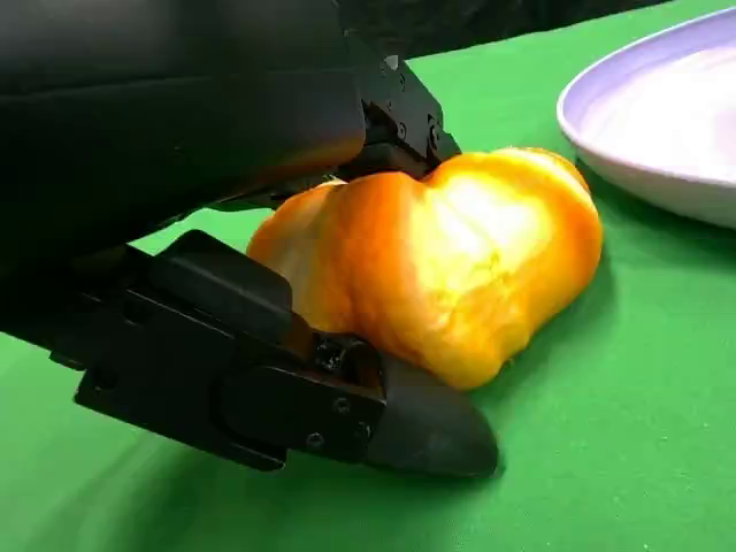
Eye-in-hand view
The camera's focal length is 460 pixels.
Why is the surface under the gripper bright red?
The surface isn't red; it's green.
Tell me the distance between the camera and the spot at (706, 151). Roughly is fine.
around 17 centimeters
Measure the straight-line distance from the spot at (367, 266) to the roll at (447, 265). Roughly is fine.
around 2 centimeters
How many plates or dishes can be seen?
Just one.
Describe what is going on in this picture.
A black robotic gripper has its fingers around a golden-orange, bread-like object. They are over a plain green surface, and part of a pale purple dish shows at the right edge.
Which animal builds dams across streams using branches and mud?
The beaver.
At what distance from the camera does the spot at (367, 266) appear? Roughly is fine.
around 11 centimeters
